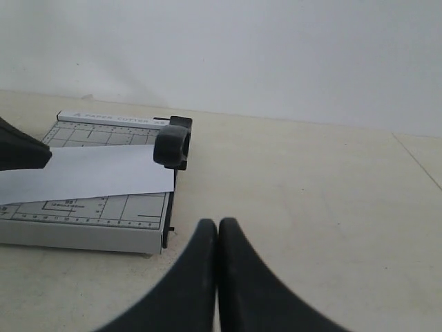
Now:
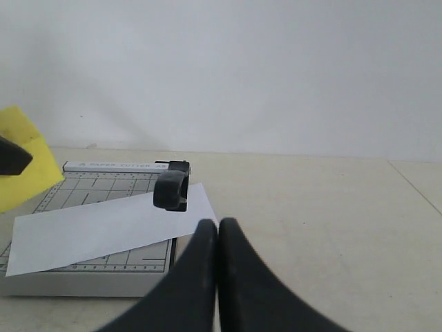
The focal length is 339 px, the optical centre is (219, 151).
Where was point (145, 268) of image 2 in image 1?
[139, 225]
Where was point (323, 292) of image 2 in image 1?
[318, 259]
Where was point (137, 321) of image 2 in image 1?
on the gripper
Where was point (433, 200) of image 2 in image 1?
[434, 176]
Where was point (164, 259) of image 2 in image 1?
[159, 217]
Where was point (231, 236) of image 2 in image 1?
on the gripper
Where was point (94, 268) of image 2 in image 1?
[87, 221]
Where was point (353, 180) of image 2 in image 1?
[355, 150]
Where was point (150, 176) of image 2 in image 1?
[148, 131]
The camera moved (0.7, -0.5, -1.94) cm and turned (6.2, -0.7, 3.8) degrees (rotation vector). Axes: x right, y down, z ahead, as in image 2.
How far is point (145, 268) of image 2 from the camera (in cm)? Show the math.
In image 1: (139, 225)
Lens distortion: small
With the camera's turn undone = (139, 225) rotated by (-6.2, 0.7, -3.8) degrees = (147, 269)
Disparity in x = 147 − 145 = 2 px, too small to triangulate
Estimated depth ≈ 34.6 cm
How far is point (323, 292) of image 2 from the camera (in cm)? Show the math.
In image 1: (318, 259)
Lens distortion: small
With the camera's turn undone = (318, 259) rotated by (-6.2, 0.7, -3.8) degrees = (335, 294)
Disparity in x = 335 − 323 = 12 px
Pixels from centre = 335 − 219 = 116 px
Depth = (focal length × move right − pixels from centre × move ahead) ÷ disparity = (339 × 0.7 − 116 × (-1.94)) ÷ 12 = (237.3 − (-225.04)) ÷ 12 = 462.34 ÷ 12 = 38.5 cm
